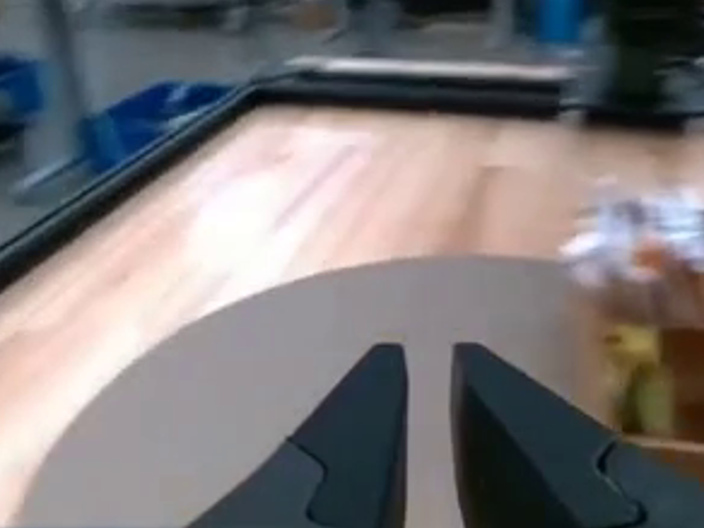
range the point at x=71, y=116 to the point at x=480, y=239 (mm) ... 2638
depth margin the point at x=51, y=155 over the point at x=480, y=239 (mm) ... 2529
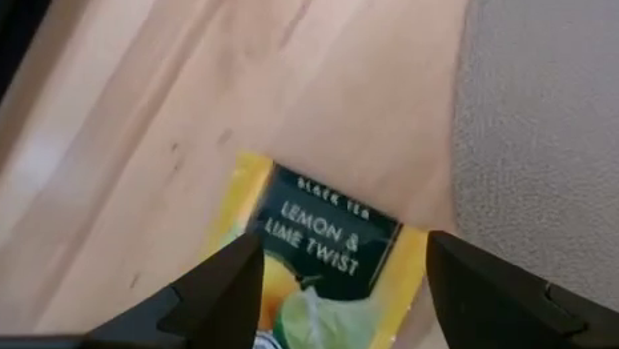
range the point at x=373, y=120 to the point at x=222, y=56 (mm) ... 52
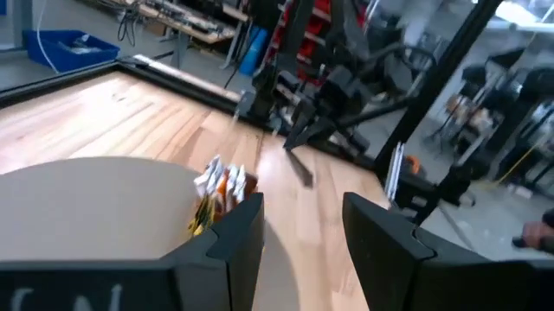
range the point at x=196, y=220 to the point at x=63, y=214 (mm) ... 161
